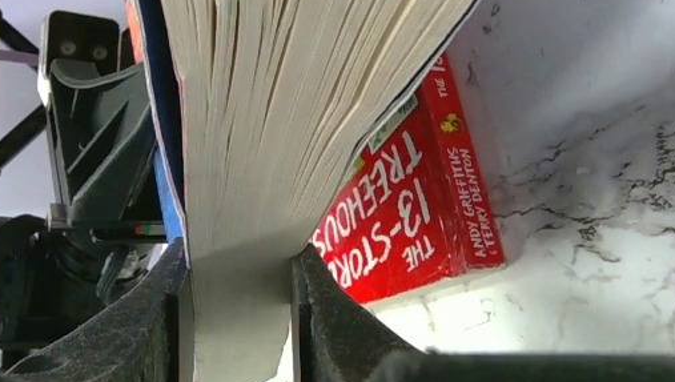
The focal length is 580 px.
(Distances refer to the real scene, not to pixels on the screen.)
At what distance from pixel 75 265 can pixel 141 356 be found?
244mm

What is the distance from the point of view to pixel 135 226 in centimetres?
24.4

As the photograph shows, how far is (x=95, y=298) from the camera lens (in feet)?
1.001

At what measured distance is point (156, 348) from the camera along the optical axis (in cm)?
8.1

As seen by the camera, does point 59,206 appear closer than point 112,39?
Yes

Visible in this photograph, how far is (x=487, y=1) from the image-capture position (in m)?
0.207

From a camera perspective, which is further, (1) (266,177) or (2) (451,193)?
(2) (451,193)

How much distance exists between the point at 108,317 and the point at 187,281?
0.024 m

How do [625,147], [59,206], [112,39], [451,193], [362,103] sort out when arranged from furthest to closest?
[112,39]
[59,206]
[451,193]
[625,147]
[362,103]

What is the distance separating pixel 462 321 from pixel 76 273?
19.8 cm

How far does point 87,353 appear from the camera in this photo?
7.4 centimetres

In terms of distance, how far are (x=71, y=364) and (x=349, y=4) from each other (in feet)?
0.211

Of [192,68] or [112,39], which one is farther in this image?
[112,39]

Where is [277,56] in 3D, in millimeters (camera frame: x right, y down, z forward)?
(-10, -21, 90)

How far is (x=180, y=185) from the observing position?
10.5cm

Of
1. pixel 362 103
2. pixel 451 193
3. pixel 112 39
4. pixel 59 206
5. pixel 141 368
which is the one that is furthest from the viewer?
pixel 112 39

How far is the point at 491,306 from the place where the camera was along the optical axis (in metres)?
0.212

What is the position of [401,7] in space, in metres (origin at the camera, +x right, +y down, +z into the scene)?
(0.010, -0.029, 0.092)

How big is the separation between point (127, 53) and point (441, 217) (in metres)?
0.215

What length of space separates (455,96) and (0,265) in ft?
0.771

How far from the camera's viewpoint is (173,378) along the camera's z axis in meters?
0.093

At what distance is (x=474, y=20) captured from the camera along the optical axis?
212 millimetres

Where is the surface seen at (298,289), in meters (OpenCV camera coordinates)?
(-0.008, 0.019, 0.111)
